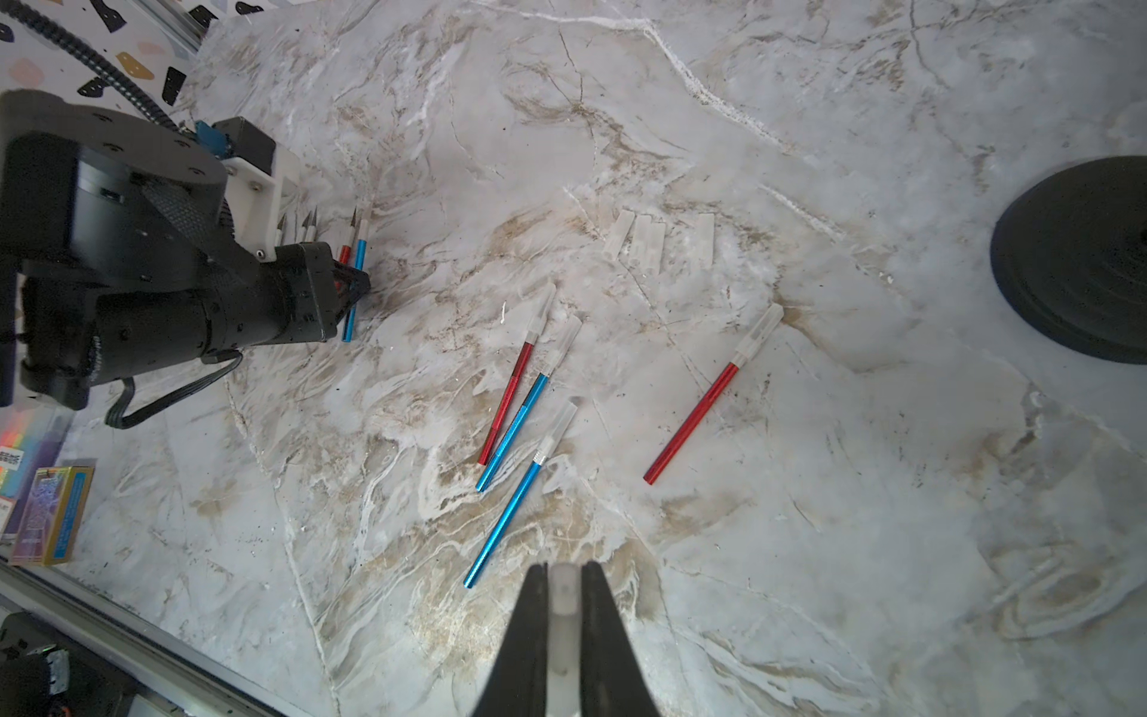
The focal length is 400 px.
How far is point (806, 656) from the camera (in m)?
0.23
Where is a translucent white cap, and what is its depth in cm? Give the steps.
Pixel: (750, 345)
Opposite edges: (735, 364), (779, 306)
Apparent span = √((779 − 735)² + (364 − 306)²) = 73 px
Actual span ≈ 4.7 cm
Distance = focal length × actual span / apparent span = 400 × 4.7 / 73 = 25.8 cm
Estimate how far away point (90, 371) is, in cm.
19.8
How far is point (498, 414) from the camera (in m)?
0.31
